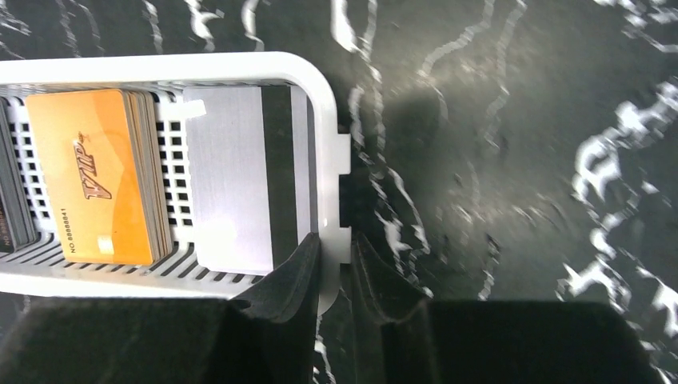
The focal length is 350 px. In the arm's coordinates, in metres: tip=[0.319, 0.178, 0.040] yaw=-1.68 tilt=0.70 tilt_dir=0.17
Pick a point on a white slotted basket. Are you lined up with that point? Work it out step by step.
White slotted basket: pixel (36, 272)
Spot straight below the gripper: (335, 239)
Gap right in the image ≈ -0.148 m
Gap up in the image ≈ -0.022 m
Image right, in the arm's axes = (cos(yaw), sin(yaw)) = (cos(-1.68), sin(-1.68)) = (-0.109, -0.994)
Image up, in the arm's axes = (-sin(yaw), cos(yaw)) = (0.994, -0.109)
Move = gap right × image right + gap up × image up = -0.148 × (-0.109, -0.994) + (-0.022) × (0.994, -0.109) = (-0.006, 0.150) m
Goal = tip + move = (0.319, 0.178) + (-0.006, 0.150) = (0.313, 0.328) m
Distance to move = √((-0.006)² + 0.150²) = 0.150 m
Lined up (within 0.02 m)? 0.150 ≥ 0.02, so no
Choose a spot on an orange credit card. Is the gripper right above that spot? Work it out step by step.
Orange credit card: pixel (81, 124)
Spot straight below the gripper: (335, 239)
Gap right in the image ≈ -0.119 m
Gap up in the image ≈ 0.049 m
Image right, in the arm's axes = (cos(yaw), sin(yaw)) = (cos(-1.68), sin(-1.68)) = (-0.109, -0.994)
Image up, in the arm's axes = (-sin(yaw), cos(yaw)) = (0.994, -0.109)
Move = gap right × image right + gap up × image up = -0.119 × (-0.109, -0.994) + 0.049 × (0.994, -0.109) = (0.062, 0.113) m
Goal = tip + move = (0.319, 0.178) + (0.062, 0.113) = (0.381, 0.291) m
Distance to move = √(0.062² + 0.113²) = 0.129 m
Lined up (within 0.02 m)? 0.129 ≥ 0.02, so no
